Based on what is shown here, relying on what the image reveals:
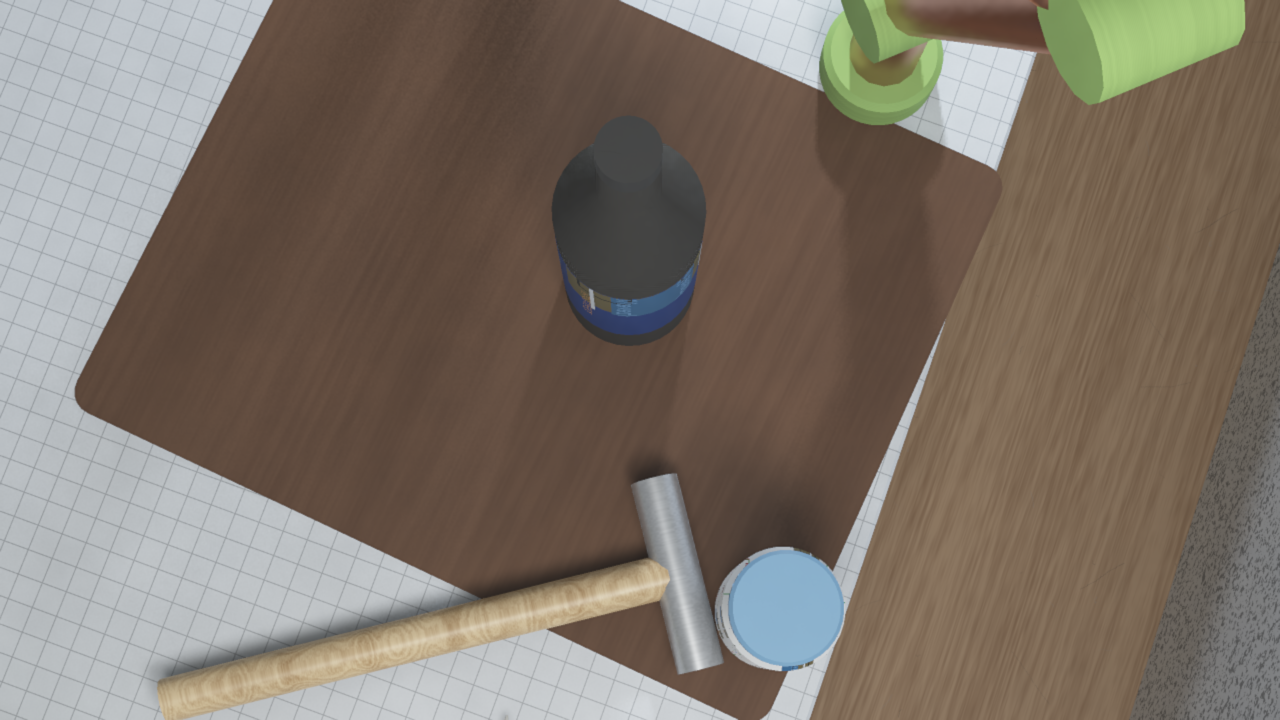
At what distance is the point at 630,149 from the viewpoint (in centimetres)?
81.8

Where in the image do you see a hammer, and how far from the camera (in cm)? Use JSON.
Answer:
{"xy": [486, 621], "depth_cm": 106.1}

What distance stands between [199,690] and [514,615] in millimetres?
179

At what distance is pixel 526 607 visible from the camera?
1.062m

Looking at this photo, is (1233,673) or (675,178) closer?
(675,178)

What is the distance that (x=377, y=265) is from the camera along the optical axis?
43.97 inches

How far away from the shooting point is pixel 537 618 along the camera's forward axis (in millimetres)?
1063

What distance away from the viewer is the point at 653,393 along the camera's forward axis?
3.629 feet

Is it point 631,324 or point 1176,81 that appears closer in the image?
point 631,324

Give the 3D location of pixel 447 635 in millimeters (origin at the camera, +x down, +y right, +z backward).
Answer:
(154, -107, -1060)

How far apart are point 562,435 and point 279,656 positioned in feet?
0.664

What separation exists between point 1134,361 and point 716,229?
2.379ft

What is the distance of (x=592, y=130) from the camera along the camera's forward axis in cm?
112.9

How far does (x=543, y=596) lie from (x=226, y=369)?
230 millimetres

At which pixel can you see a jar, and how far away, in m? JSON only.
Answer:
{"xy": [780, 609], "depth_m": 0.971}

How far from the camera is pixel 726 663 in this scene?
108.3cm

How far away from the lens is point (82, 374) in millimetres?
1107

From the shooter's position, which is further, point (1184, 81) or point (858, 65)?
point (1184, 81)

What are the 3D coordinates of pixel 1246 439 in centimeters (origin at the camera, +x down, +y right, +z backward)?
(6.8, 51.6, -161.7)
